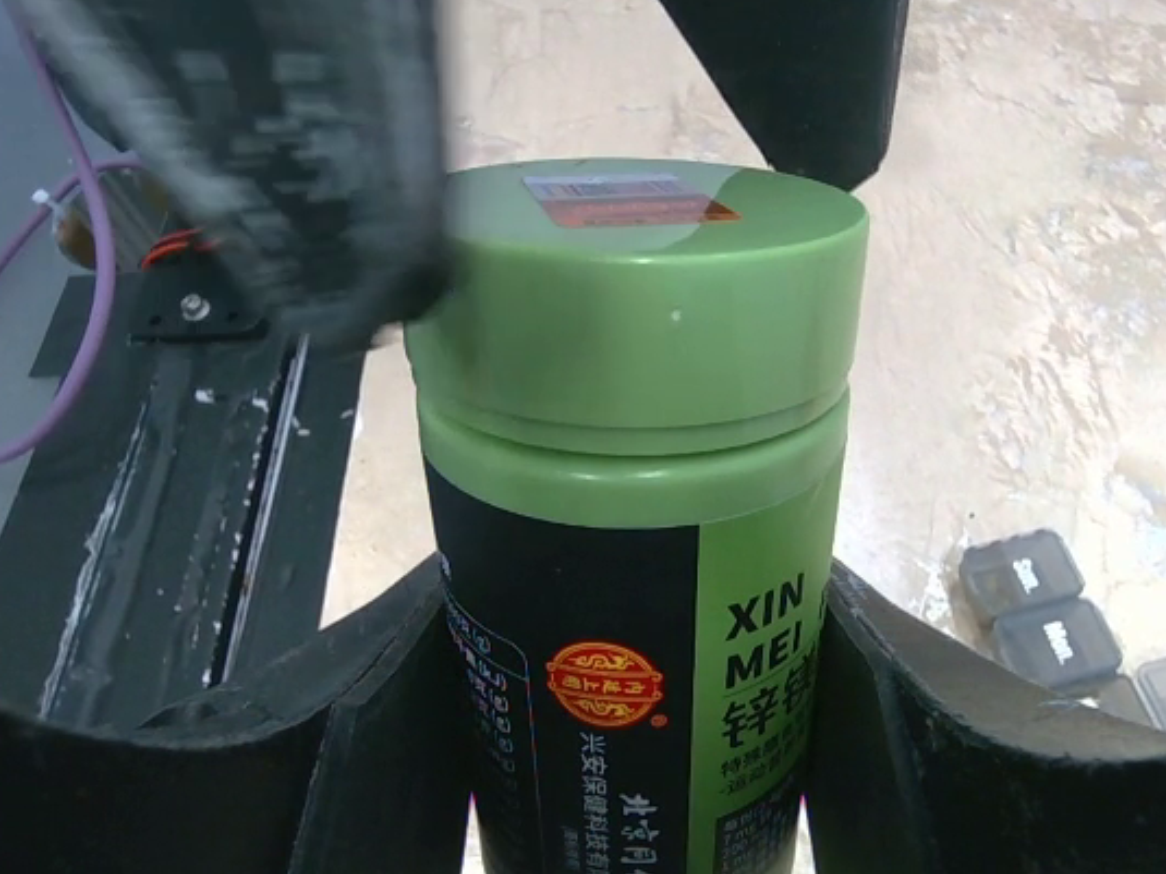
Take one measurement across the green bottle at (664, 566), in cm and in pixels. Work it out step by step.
Actual size ≈ 4.4 cm
Edges: (439, 543), (825, 583)
Size in the image = √((825 - 439)² + (583 - 543)²) = 388 px
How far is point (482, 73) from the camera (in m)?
0.530
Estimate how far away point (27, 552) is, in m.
0.371
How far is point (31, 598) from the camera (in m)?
0.360
